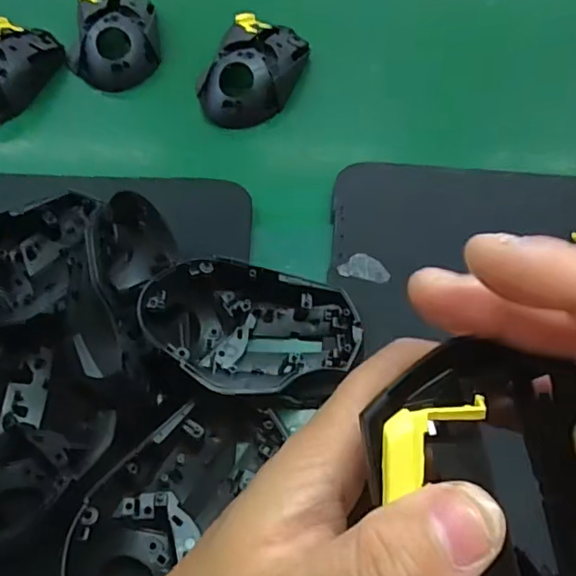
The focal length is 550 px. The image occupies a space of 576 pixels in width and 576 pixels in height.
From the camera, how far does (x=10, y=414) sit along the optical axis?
0.283 m

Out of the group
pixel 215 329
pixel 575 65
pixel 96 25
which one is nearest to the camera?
pixel 215 329

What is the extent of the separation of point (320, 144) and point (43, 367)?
2.344 feet

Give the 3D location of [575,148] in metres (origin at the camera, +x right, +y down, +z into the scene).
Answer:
(0.410, -0.199, 0.785)

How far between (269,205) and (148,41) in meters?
0.509

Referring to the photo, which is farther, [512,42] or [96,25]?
[512,42]

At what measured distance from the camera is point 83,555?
8.93 inches

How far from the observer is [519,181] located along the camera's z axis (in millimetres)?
377

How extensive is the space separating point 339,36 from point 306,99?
10.6 cm

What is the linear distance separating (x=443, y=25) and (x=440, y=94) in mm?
100

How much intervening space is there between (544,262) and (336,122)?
0.854 m

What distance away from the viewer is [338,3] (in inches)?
32.99

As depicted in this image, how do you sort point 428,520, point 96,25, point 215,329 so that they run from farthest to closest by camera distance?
point 96,25, point 215,329, point 428,520

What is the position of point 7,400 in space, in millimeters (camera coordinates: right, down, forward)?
(-146, 59, 287)

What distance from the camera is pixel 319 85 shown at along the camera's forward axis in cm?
89.4

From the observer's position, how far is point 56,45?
45.0 centimetres

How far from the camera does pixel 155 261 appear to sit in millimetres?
322

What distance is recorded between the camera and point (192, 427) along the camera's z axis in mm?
267

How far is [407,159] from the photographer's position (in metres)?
0.915

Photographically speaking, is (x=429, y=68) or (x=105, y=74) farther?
(x=429, y=68)

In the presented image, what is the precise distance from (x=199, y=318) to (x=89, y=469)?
0.327ft

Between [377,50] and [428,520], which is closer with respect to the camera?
[428,520]

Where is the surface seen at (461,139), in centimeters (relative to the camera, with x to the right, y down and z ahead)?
(27.6, -23.5, 87.3)
